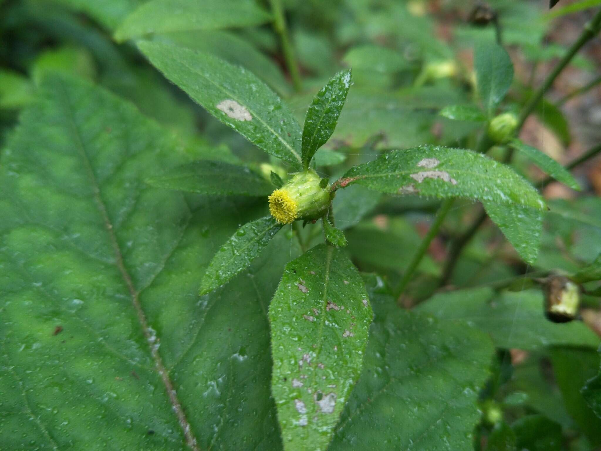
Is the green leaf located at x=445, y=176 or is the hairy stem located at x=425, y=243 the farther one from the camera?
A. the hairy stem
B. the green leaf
A.
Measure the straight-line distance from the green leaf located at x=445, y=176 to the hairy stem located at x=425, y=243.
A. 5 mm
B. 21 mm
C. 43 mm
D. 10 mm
C.
